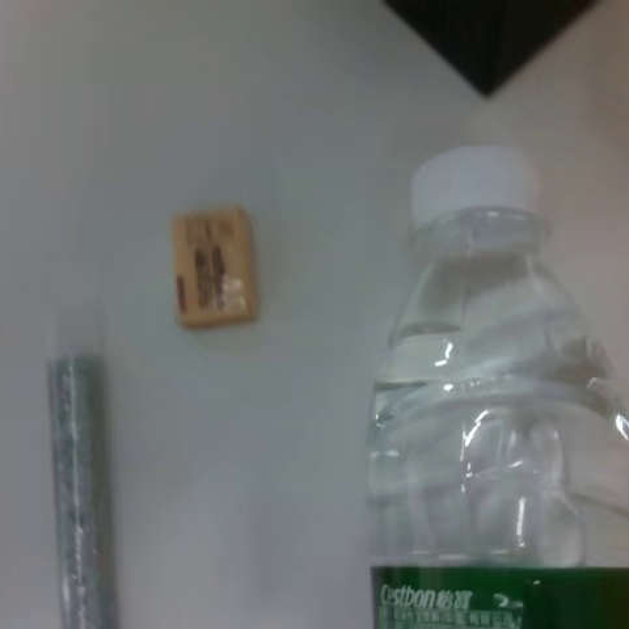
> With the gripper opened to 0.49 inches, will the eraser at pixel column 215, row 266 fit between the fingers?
No
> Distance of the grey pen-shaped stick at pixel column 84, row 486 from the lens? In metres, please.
0.218 metres
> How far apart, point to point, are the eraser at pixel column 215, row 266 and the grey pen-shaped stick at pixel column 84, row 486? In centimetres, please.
7.0 centimetres
